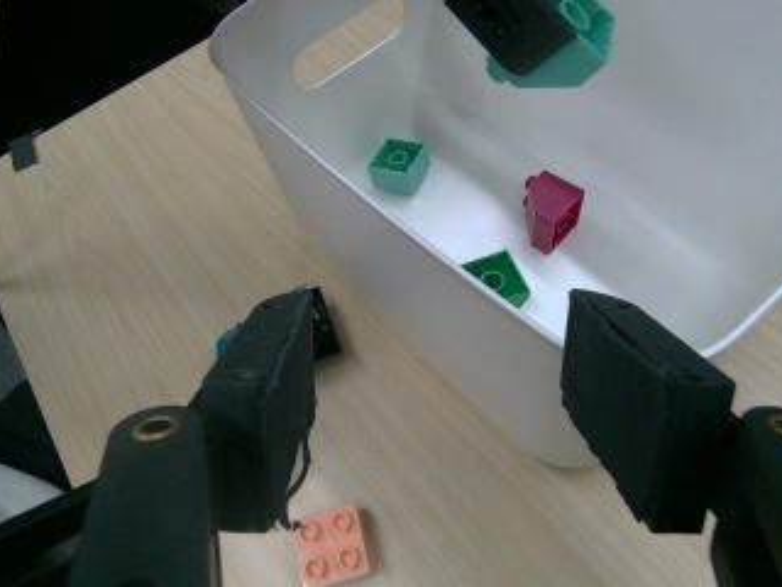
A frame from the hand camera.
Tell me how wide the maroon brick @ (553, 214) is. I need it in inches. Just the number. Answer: 1.3
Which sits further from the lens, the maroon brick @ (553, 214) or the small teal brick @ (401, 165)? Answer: small teal brick
